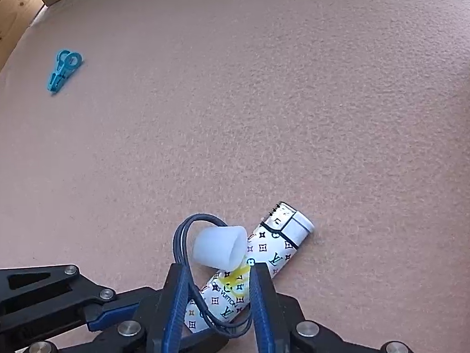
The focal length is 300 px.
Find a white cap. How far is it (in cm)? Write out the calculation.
Location: (219, 245)
Opposite edges: (217, 269), (220, 226)
Span in the image = √((220 − 217)² + (269 − 226)²) = 43 px
True span ≈ 2.0 cm
Depth = focal length × true span / span in the image = 300 × 2.0 / 43 = 14.0 cm
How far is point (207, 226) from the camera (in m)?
0.167
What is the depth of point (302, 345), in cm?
7.0
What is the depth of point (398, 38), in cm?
15.2
